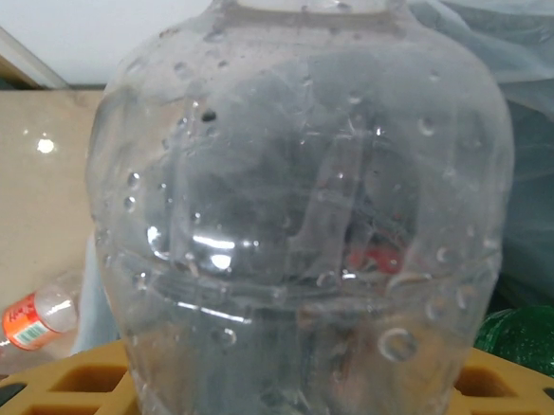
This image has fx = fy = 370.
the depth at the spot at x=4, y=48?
Maybe 546 millimetres.

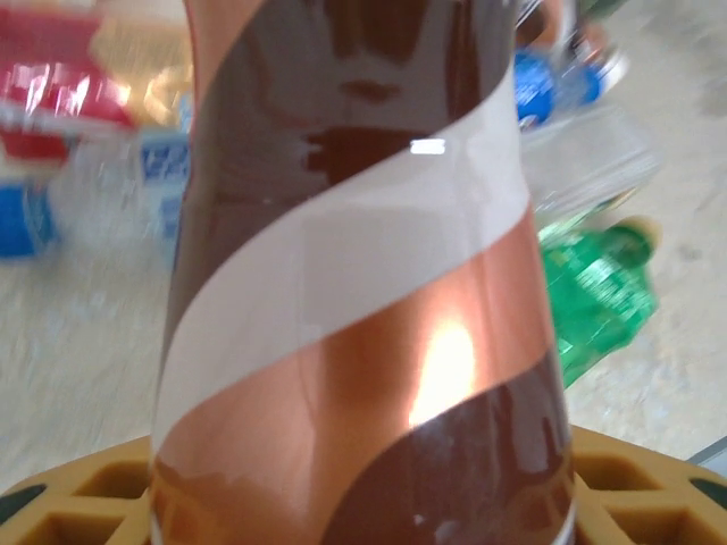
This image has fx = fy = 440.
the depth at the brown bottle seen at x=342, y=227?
Maybe 56 millimetres.

